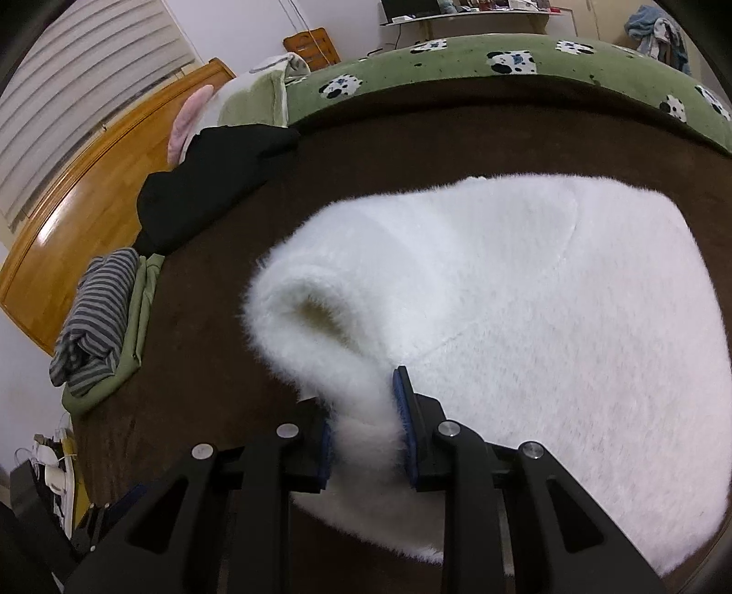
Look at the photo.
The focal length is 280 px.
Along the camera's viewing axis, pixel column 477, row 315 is 149 millimetres out.
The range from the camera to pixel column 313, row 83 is 565 millimetres.
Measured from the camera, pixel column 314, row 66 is 1438 millimetres away.
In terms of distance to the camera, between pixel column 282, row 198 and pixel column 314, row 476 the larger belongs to pixel column 282, row 198.
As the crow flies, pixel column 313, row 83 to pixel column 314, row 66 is 1423 millimetres.
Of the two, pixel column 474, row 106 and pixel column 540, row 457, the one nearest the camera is pixel column 540, row 457.
